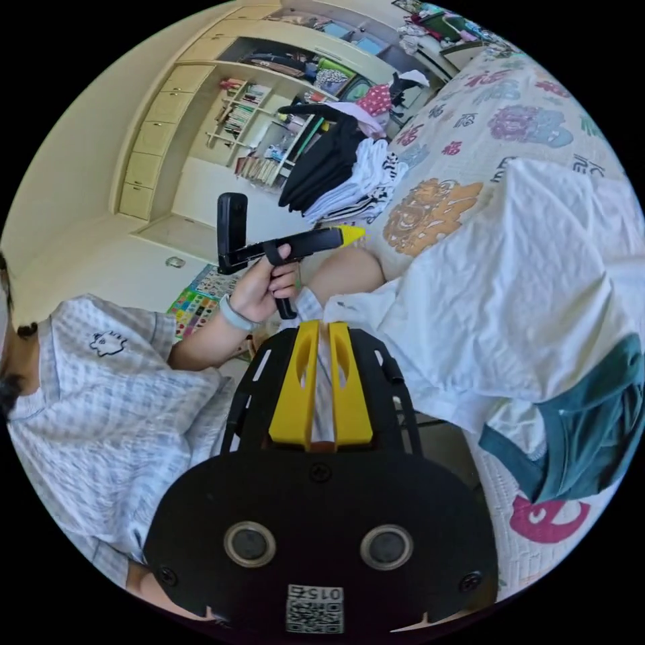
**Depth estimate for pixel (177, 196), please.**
1841 millimeters

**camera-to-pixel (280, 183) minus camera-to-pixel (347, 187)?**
1351 millimeters

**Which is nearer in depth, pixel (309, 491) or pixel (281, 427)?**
pixel (309, 491)

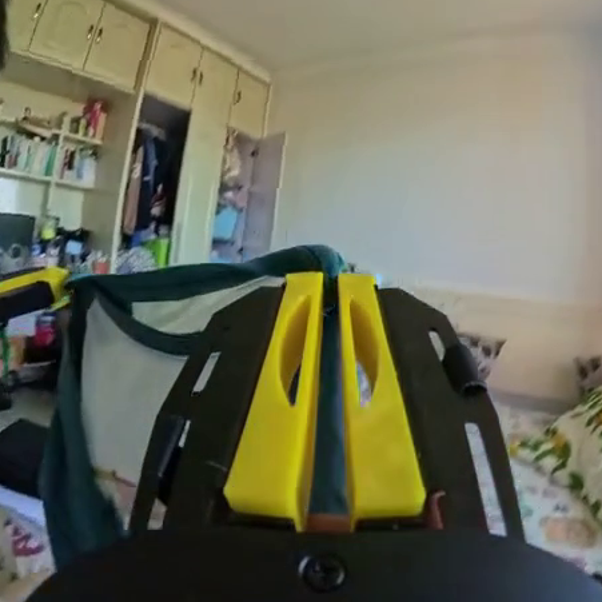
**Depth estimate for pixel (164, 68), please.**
2308 millimeters

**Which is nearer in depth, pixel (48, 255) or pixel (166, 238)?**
pixel (48, 255)

